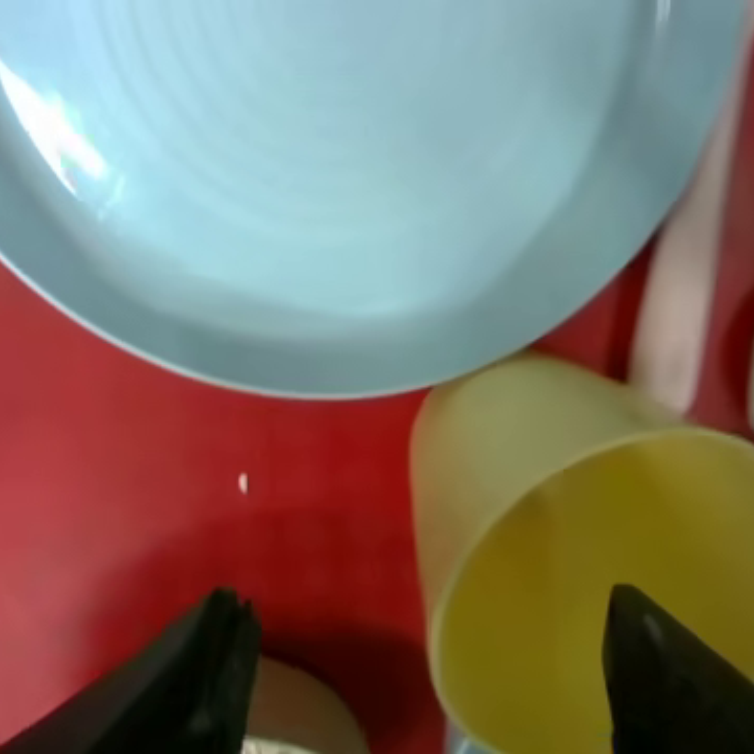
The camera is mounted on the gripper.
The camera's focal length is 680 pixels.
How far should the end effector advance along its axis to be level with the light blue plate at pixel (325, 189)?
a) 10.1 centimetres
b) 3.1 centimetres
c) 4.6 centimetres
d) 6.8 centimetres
a
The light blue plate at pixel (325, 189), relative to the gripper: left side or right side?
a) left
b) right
a
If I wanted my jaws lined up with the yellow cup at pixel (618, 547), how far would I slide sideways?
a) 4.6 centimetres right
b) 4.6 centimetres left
a
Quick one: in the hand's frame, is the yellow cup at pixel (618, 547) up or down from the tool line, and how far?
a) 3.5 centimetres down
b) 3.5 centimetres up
a
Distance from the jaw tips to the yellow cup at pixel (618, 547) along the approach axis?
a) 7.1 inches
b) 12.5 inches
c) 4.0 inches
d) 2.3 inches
d
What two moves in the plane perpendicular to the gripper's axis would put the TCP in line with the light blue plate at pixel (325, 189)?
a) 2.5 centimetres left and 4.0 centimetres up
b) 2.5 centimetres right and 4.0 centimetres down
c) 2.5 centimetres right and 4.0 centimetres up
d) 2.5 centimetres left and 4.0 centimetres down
a
